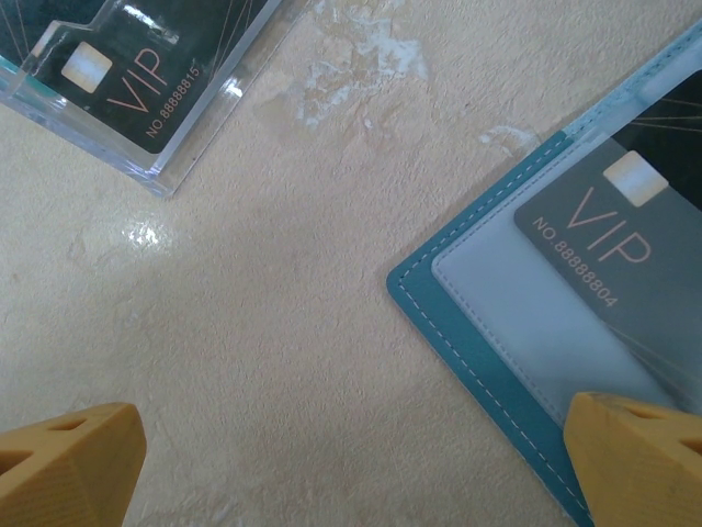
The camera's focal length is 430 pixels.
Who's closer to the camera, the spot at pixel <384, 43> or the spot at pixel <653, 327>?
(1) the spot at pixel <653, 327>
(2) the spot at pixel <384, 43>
(1)
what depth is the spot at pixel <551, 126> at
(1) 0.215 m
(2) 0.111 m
(2)
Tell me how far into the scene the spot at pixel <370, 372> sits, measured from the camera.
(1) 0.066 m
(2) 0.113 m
(2)
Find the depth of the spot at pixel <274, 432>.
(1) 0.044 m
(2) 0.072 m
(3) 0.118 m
(3)
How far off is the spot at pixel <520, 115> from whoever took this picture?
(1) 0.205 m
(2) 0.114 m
(2)
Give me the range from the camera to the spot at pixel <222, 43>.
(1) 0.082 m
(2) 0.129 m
(2)
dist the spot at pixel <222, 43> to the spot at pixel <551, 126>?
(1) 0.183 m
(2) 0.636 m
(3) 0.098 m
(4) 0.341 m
(3)
